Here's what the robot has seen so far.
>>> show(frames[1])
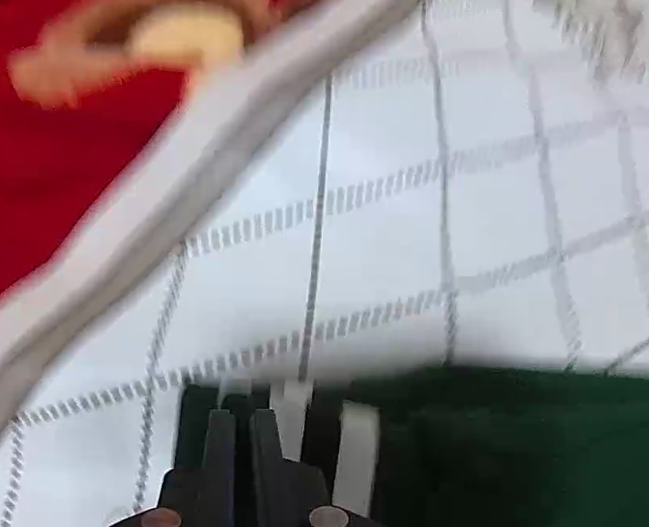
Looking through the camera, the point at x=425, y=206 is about 22.3 cm away.
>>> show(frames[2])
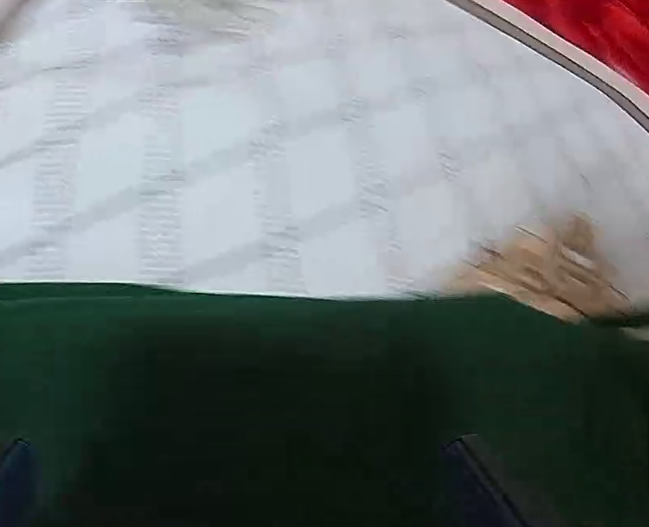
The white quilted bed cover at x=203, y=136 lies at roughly 26.8 cm from the camera.
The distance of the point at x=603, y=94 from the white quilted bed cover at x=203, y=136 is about 35.4 cm.
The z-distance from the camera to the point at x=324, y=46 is 32.0 cm.
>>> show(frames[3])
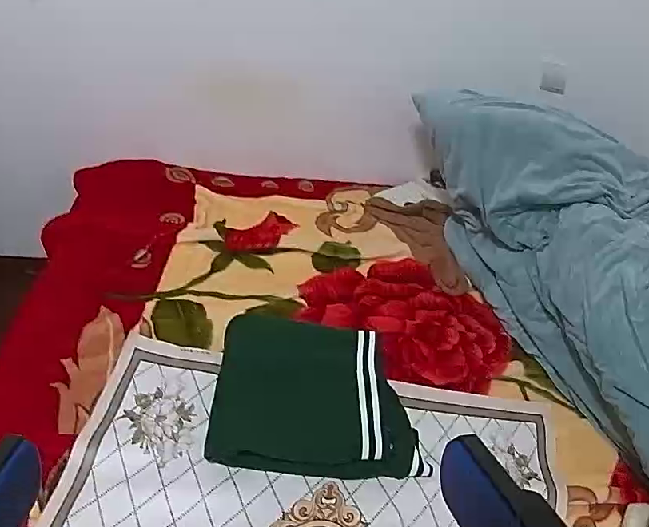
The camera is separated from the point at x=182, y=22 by 107.4 cm.
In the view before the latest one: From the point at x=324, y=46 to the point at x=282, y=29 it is 3.2 cm.
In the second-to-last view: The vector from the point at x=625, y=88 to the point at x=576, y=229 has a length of 20.5 cm.
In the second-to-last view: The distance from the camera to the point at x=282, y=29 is 32.0 cm.
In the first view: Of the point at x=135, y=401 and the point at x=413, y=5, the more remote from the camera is the point at x=413, y=5.
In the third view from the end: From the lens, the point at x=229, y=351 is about 19.3 cm away.
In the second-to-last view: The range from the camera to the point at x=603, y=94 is 37.5 cm.
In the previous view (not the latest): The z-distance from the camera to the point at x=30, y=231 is 21.9 cm.
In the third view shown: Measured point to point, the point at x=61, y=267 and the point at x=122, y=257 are 14.5 cm apart.
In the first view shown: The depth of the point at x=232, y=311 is 19.8 cm.
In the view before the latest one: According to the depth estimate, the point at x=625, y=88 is 38.4 cm from the camera.
